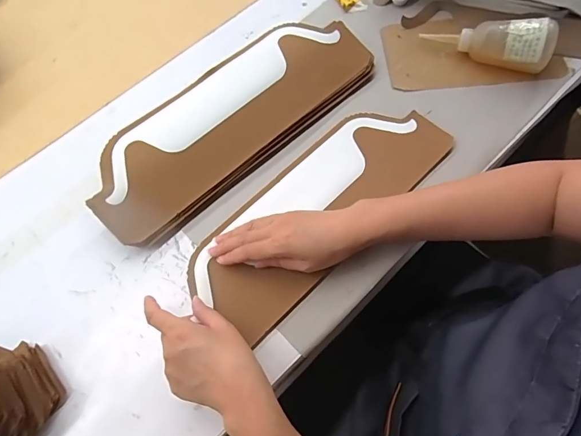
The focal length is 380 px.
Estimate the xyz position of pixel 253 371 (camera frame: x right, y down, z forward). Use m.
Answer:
(-0.034, 0.142, 0.353)

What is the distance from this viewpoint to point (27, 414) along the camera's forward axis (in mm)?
396

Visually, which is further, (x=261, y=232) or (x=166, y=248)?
(x=166, y=248)

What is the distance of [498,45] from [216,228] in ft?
1.498

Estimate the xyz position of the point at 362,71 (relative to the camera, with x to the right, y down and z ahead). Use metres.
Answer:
(0.103, -0.208, 0.544)

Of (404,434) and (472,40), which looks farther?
(472,40)

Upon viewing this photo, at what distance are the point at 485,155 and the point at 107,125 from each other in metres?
0.523

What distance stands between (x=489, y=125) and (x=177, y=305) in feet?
1.536

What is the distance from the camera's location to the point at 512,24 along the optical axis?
19.95 inches

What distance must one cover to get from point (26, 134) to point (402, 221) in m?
0.525

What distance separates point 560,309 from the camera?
261mm

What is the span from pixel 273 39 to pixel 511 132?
350 millimetres

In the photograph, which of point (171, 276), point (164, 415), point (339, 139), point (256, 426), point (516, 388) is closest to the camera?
point (516, 388)

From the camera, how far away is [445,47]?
55.9 centimetres

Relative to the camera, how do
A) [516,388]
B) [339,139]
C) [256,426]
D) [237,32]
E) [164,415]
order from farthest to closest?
[237,32], [339,139], [164,415], [256,426], [516,388]

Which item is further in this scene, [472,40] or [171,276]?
[472,40]

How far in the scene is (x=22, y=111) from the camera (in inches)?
22.08

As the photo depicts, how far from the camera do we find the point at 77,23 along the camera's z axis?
2.047ft

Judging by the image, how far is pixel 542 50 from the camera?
0.494m

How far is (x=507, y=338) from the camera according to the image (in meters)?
0.288

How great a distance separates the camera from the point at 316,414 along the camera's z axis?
522 mm

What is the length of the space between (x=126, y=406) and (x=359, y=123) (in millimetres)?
441

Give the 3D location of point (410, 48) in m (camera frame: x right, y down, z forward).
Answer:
(0.178, -0.251, 0.564)
